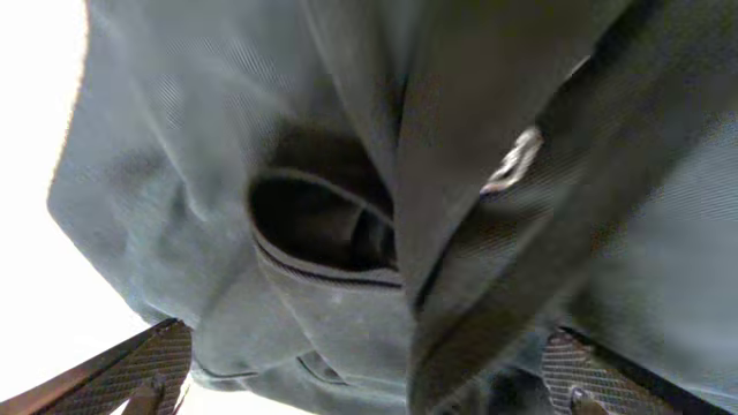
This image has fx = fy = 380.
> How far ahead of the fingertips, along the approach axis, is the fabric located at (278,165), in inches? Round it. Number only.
2
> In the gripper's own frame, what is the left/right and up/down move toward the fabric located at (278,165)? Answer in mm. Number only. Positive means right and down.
-30, -30
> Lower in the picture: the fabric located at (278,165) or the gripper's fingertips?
the gripper's fingertips
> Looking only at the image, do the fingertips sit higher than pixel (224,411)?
yes
